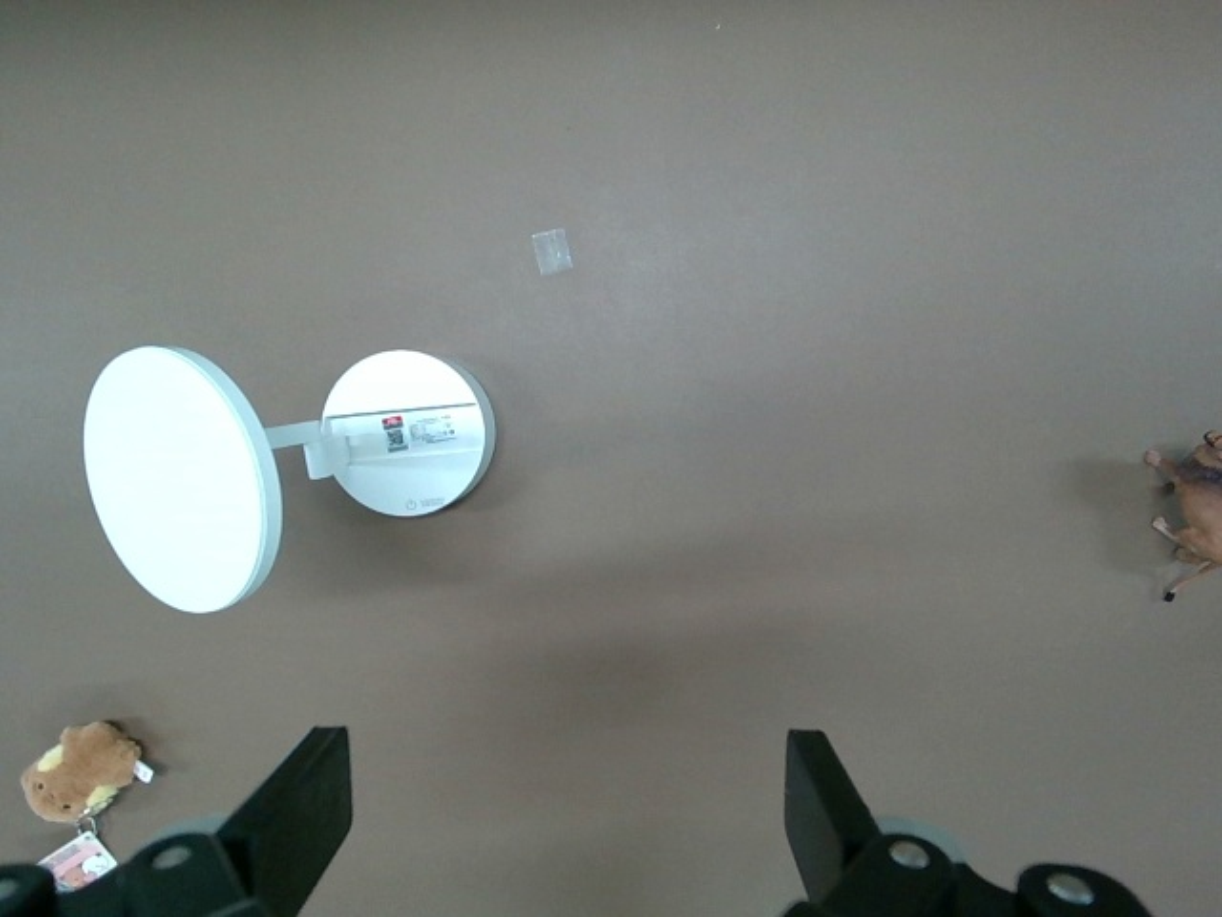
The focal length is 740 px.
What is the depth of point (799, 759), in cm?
13.8
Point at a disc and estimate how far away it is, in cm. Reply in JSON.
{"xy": [405, 436], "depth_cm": 52.8}
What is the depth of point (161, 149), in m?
0.54
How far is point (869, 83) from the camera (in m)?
0.52
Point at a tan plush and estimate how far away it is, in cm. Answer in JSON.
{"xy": [75, 770], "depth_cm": 55.8}
